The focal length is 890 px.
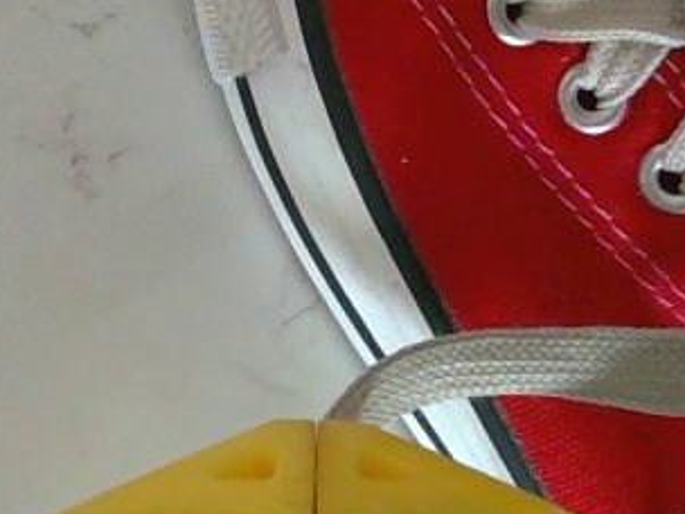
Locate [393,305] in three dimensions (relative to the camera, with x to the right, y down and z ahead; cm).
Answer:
(0.7, 0.6, 12.2)

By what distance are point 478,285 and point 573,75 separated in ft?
0.104

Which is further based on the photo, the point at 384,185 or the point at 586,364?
the point at 384,185

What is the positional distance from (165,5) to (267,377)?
0.058m

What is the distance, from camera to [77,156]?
0.123 meters

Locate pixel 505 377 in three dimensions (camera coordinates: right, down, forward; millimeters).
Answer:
(17, 12, 94)

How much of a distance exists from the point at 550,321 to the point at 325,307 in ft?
0.118

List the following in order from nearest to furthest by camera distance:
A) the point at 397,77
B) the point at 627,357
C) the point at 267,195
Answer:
the point at 627,357
the point at 397,77
the point at 267,195

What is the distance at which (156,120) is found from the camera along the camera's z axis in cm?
12.9

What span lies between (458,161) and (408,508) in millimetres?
56

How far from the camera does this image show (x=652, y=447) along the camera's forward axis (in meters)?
0.118

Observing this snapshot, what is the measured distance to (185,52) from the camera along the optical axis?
132 mm

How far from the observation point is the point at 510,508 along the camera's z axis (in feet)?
0.246

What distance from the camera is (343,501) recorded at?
7.6 centimetres

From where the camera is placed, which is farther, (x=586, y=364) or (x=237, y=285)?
(x=237, y=285)

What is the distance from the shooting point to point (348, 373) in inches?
5.56

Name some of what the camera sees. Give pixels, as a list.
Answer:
- lace strand (580,370)

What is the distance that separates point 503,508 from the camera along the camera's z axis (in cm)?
7.5
